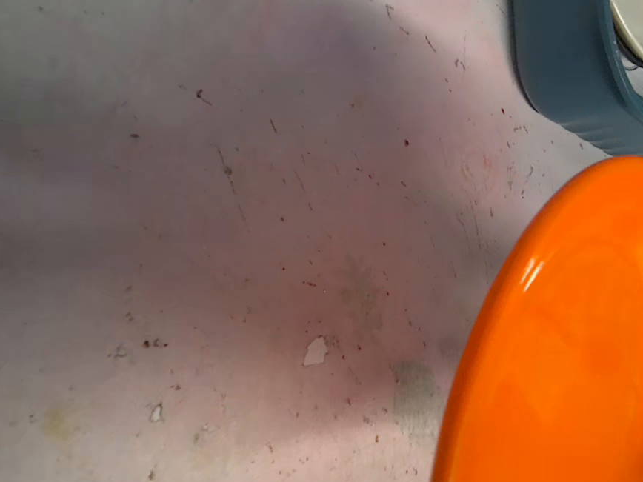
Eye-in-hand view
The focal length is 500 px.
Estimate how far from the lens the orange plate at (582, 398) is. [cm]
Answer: About 12.7 cm
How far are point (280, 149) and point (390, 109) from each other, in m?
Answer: About 0.066 m
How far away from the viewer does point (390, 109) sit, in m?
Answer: About 0.239 m
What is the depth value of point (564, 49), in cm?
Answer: About 26.6 cm
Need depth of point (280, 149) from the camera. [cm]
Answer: About 20.3 cm
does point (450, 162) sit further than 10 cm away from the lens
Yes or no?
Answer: Yes
